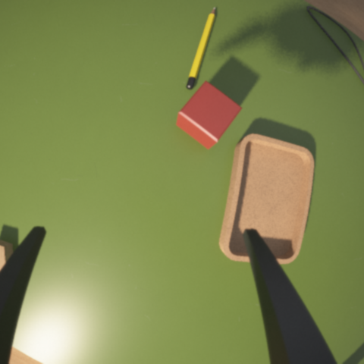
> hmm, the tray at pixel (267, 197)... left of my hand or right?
right
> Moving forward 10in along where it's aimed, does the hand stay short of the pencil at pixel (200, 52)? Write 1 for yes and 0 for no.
0
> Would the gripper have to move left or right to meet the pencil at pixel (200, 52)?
right
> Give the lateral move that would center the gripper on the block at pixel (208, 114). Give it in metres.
0.05 right
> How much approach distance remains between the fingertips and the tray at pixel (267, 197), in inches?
4
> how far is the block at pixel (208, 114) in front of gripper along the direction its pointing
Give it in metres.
0.11
